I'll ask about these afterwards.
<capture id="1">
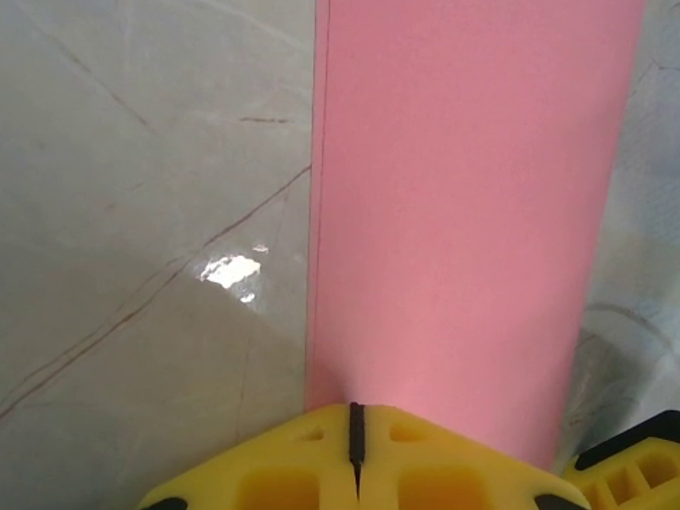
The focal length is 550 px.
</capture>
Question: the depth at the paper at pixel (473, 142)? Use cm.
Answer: 10.1 cm

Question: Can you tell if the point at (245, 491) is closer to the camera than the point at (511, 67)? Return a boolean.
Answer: true

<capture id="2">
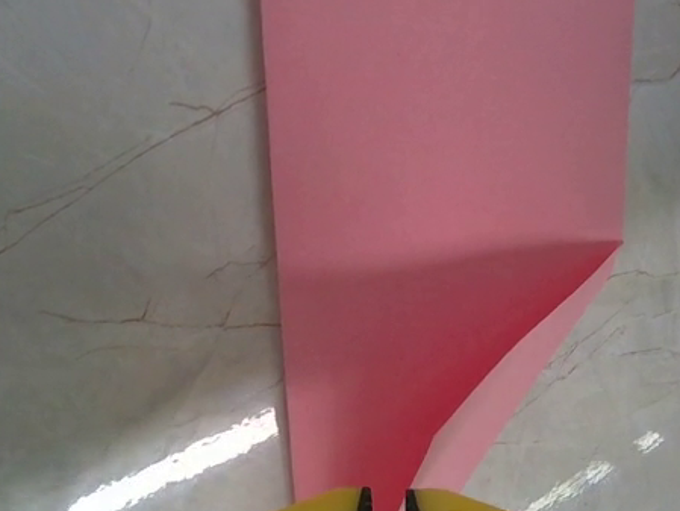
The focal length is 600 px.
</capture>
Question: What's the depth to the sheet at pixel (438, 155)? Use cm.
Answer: 13.0 cm

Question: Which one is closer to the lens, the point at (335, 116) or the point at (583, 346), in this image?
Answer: the point at (335, 116)

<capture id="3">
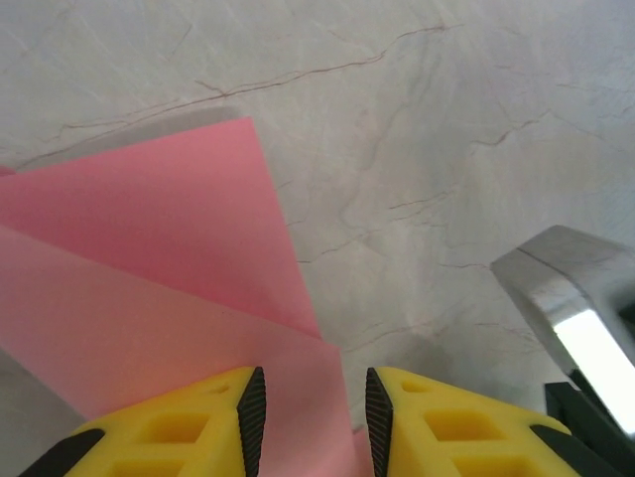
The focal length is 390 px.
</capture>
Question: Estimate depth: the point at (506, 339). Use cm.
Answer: 17.1 cm

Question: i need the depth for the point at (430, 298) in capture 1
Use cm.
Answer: 10.4 cm

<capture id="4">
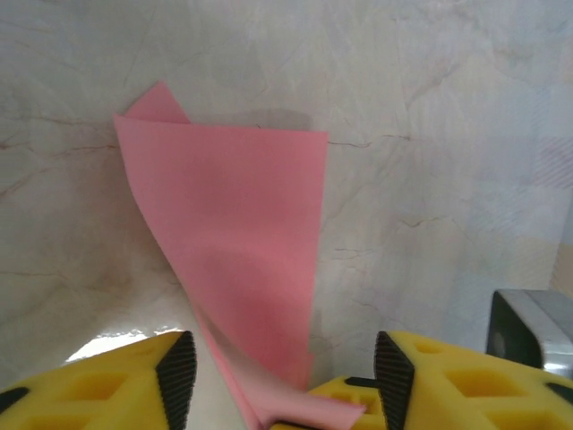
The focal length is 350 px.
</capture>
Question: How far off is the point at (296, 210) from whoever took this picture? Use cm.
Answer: 13.9 cm

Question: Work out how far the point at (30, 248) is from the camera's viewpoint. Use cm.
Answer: 8.5 cm

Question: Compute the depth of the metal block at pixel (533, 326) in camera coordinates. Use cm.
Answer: 11.8 cm

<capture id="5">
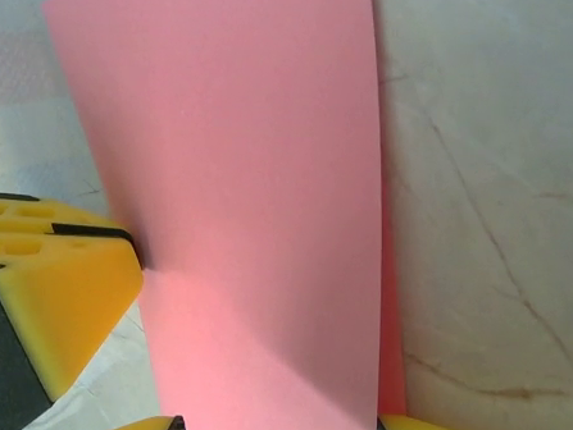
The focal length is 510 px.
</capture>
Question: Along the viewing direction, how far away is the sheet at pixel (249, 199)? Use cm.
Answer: 10.3 cm

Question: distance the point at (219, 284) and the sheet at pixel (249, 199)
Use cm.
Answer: 2.8 cm

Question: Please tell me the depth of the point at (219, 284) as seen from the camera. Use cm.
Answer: 12.0 cm

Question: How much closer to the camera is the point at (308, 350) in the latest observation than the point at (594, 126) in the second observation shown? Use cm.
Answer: 4.3 cm

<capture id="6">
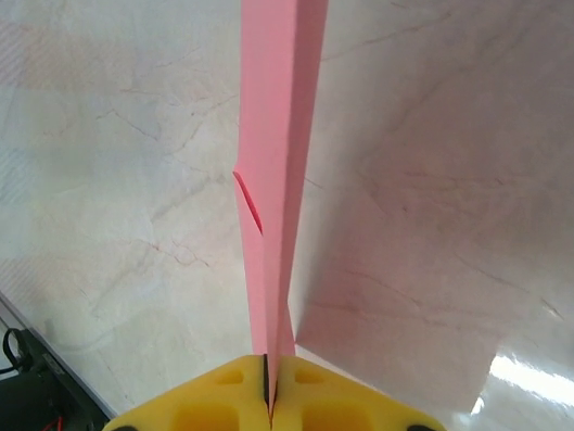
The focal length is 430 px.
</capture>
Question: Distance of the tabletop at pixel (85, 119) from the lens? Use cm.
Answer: 31.8 cm

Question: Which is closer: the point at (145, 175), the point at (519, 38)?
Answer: the point at (519, 38)

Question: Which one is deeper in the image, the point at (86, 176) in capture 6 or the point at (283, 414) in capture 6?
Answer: the point at (86, 176) in capture 6

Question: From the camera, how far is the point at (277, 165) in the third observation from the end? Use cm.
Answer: 12.8 cm

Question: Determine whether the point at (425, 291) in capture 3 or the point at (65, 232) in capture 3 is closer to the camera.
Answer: the point at (65, 232) in capture 3

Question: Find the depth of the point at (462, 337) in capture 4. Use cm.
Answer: 30.5 cm

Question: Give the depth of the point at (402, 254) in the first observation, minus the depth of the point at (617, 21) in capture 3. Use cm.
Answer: -14.1 cm

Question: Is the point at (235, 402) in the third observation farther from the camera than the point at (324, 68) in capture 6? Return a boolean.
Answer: false

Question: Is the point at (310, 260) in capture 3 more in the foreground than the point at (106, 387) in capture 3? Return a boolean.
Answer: false

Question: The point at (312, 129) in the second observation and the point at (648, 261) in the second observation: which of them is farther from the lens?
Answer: the point at (648, 261) in the second observation

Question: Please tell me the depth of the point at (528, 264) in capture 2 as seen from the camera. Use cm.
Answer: 14.5 cm

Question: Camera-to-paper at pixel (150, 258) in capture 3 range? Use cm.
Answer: 9.0 cm

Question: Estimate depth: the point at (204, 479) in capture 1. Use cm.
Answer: 6.8 cm

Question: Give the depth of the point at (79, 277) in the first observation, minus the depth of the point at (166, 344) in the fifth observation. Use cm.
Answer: -9.2 cm

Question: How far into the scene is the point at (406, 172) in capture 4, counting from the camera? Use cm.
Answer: 19.3 cm

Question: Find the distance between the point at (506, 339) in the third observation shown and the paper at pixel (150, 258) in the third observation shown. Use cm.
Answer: 15.2 cm

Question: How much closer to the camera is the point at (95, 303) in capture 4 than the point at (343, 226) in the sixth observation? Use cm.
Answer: 7.4 cm

